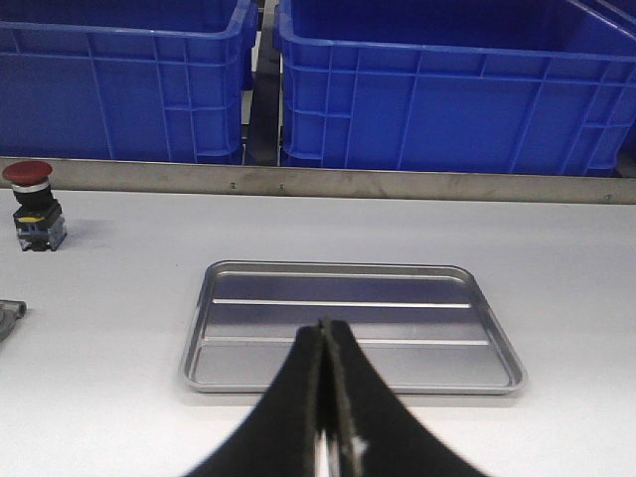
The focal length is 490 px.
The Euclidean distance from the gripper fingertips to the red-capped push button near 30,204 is 41.1 centimetres.
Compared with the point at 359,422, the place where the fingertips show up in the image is higher.
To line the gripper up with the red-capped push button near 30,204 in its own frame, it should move 25.6 centimetres left and 6.3 centimetres down.
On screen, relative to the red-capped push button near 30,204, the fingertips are lower.
